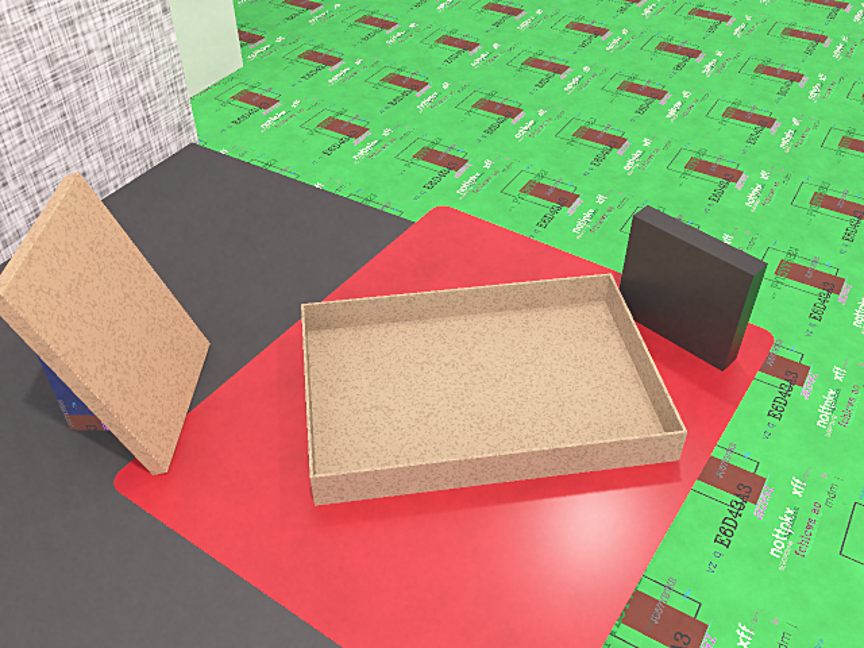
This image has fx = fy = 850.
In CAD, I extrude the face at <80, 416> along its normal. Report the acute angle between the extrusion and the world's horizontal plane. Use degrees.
0 degrees.

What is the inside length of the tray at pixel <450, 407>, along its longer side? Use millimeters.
317 mm.

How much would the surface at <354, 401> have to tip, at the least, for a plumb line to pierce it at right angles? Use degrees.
0 degrees.

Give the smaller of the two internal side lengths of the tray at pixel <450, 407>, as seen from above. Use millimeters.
213 mm.

